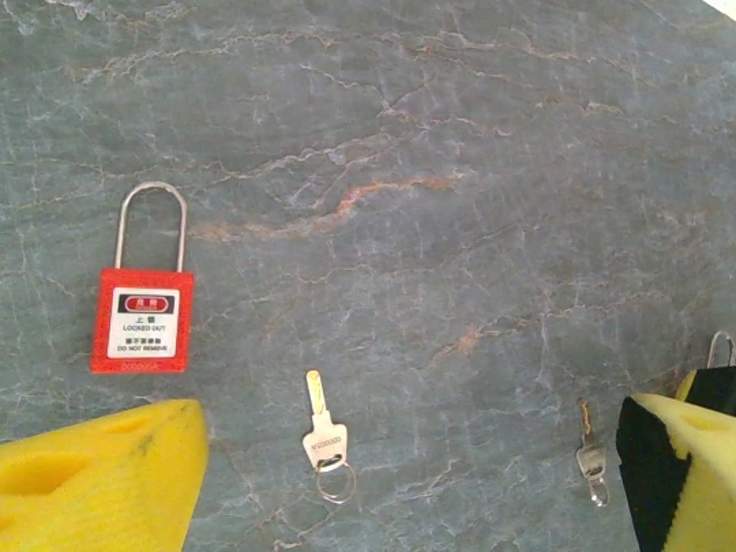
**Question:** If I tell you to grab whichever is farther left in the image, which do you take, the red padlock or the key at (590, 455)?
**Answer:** the red padlock

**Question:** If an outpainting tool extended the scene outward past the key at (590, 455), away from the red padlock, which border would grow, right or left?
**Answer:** right

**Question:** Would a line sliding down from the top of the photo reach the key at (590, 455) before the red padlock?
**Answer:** no

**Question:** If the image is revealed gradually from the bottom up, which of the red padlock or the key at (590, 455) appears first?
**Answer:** the key

